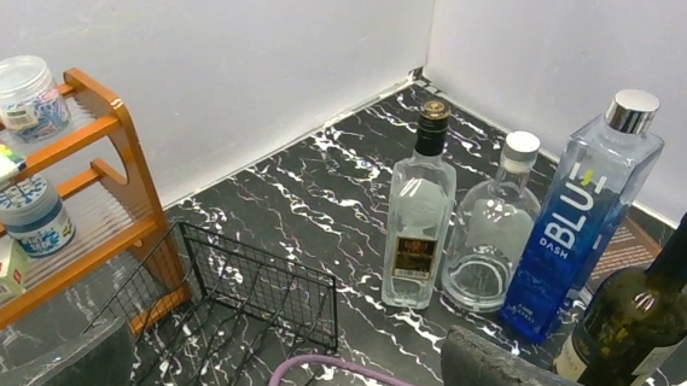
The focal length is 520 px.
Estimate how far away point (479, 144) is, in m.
0.88
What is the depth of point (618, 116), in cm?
41.9
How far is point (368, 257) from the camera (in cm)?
73.5
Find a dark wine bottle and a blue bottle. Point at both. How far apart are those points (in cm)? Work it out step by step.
Dark wine bottle: at (633, 327), depth ≈ 42.2 cm
Blue bottle: at (611, 152), depth ≈ 42.9 cm
Gap in the image plane ≈ 14.5 cm
Depth gap = 42.9 − 42.2 = 0.7 cm
Total distance = √(gap in the image plane² + depth gap²) = √(14.5² + 0.7²) = 14.5 cm
